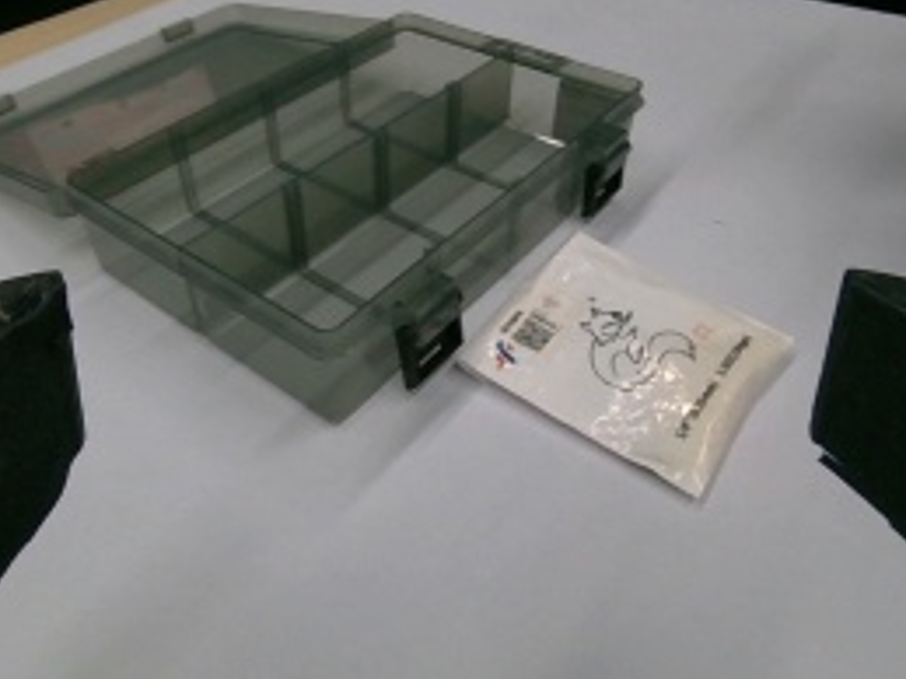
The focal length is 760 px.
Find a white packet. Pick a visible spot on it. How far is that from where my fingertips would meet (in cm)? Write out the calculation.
Where the fingertips would meet: pixel (466, 311), depth ≈ 11.2 cm
White packet: pixel (627, 355), depth ≈ 24.8 cm
Forward = object depth - fingertip depth = 24.8 - 11.2 = 13.6 cm
Right of the fingertips ≈ 6.5 cm
Down from the fingertips ≈ 1.7 cm
Distance = √(forward² + right² + down²) = √(13.6² + 6.5² + 1.7²) = 15.2 cm
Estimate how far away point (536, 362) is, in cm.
24.9
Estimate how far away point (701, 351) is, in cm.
24.5
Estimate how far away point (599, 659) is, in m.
0.180
